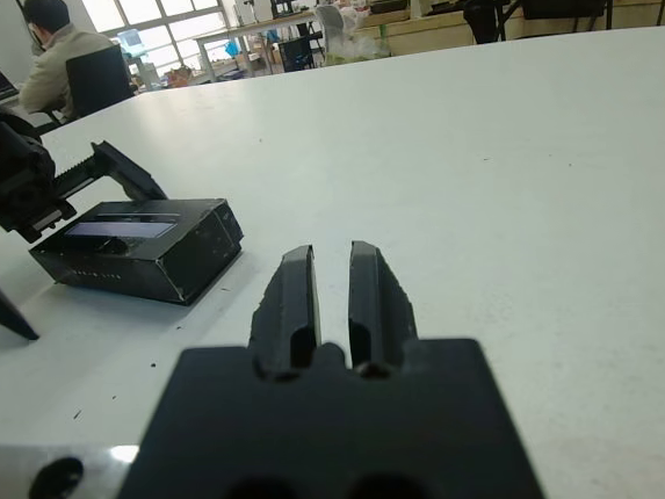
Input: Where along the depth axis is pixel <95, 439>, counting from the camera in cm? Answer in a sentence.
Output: The depth of pixel <95, 439> is 12.1 centimeters.
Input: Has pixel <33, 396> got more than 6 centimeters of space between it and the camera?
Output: yes
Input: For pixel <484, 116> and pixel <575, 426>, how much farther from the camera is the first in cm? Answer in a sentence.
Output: How much farther pixel <484, 116> is than pixel <575, 426> from the camera: 21.2 centimeters.
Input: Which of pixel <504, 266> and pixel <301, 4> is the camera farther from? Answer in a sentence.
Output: Seen from the camera, of pixel <504, 266> and pixel <301, 4> the further one is pixel <301, 4>.
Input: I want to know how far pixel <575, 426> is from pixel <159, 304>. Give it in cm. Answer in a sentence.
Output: Taking depth into account, pixel <575, 426> and pixel <159, 304> are 18.3 centimeters apart.
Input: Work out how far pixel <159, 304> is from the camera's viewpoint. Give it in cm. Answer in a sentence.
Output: Pixel <159, 304> is at a depth of 18.0 centimeters.
